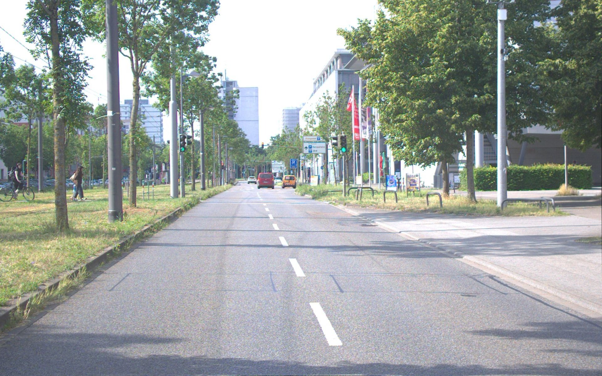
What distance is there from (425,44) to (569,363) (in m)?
31.6

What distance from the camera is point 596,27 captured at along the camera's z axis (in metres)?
39.0

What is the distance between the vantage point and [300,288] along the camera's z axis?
1362cm

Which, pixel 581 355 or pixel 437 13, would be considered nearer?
pixel 581 355

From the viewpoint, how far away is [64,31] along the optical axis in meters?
20.9

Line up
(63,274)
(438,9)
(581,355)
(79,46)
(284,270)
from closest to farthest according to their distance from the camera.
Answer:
(581,355)
(63,274)
(284,270)
(79,46)
(438,9)

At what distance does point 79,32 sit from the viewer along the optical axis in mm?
20948

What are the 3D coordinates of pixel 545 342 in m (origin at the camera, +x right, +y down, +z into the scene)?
(2.23, 1.43, 9.71)

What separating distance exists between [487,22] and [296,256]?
71.4ft

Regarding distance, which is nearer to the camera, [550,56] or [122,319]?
[122,319]

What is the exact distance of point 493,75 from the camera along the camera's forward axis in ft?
128

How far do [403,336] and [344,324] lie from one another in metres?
0.85

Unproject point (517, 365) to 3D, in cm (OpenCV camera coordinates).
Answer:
(173, 143, 849)

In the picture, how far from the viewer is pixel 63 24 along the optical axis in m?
20.9

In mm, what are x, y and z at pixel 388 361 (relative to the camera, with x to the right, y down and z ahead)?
(722, 1421, 8653)

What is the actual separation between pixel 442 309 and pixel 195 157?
48.8m

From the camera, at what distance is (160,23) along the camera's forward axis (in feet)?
121

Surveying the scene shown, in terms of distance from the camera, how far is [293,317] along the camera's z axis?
11.1 metres

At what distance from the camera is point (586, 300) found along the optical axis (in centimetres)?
1259

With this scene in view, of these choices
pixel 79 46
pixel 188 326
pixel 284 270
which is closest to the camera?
pixel 188 326

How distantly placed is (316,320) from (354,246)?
33.1 ft

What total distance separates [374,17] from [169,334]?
30.6 meters

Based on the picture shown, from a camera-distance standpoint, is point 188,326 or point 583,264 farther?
point 583,264
